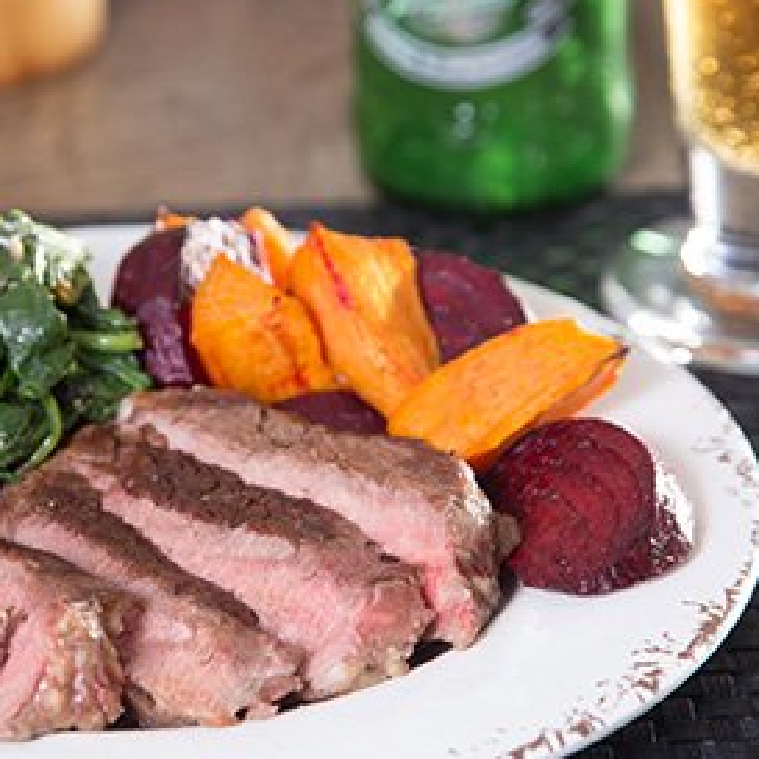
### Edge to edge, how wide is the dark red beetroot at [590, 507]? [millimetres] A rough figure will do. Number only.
44

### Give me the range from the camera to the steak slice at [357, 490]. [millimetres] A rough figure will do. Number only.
726

